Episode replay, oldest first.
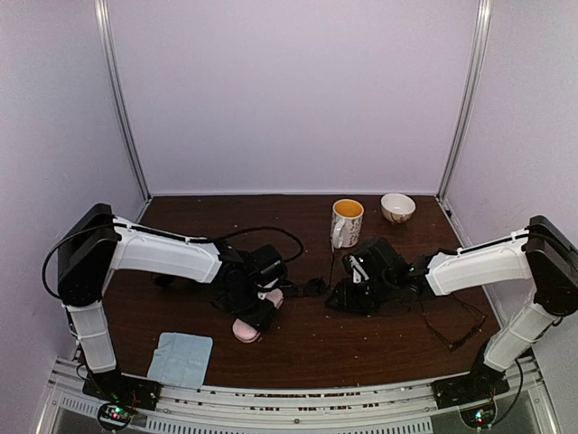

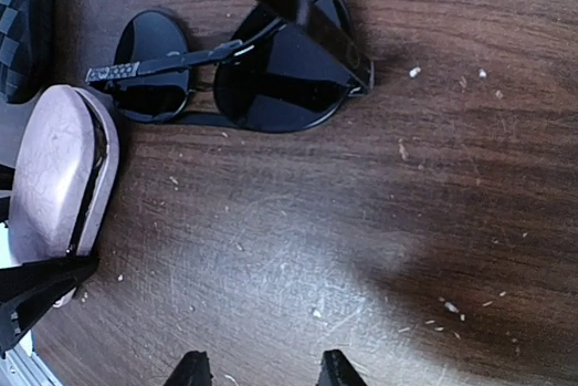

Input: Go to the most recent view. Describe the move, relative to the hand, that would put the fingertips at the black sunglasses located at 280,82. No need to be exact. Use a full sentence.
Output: My fingers reach the black sunglasses located at 280,82 once I move 6 mm to the right, 62 mm up and 68 mm forward.
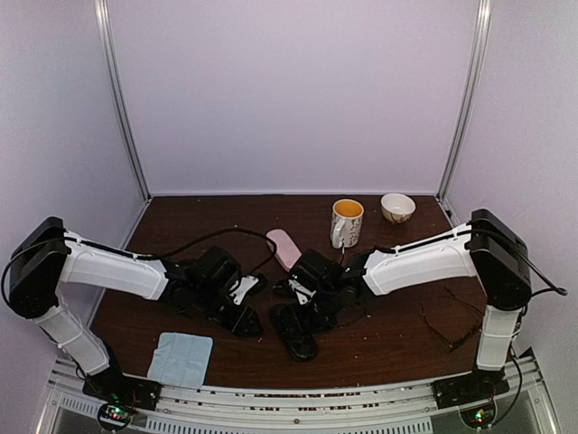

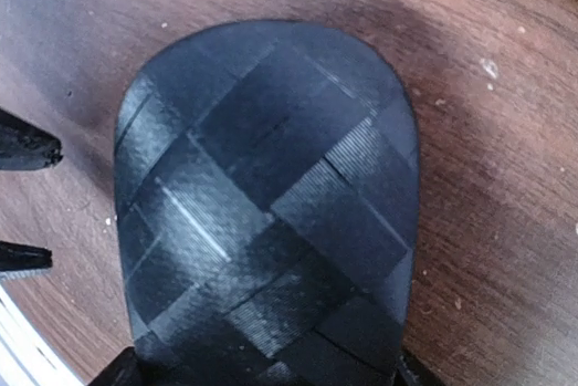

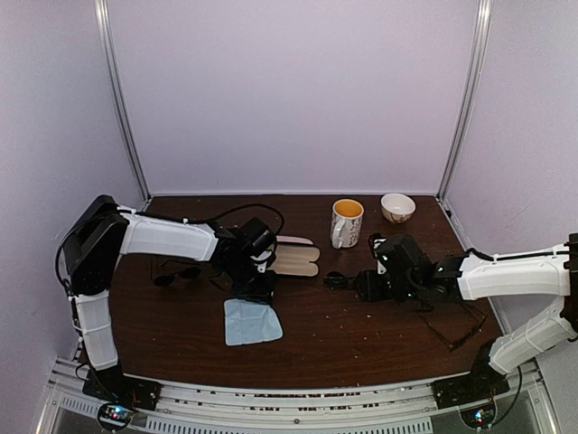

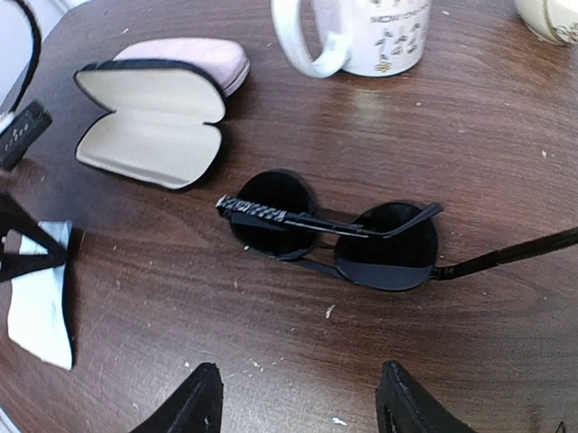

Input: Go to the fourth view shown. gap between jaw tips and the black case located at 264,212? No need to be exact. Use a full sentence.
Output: The straight-line distance between the gripper tips and the black case located at 264,212 is 57 mm.
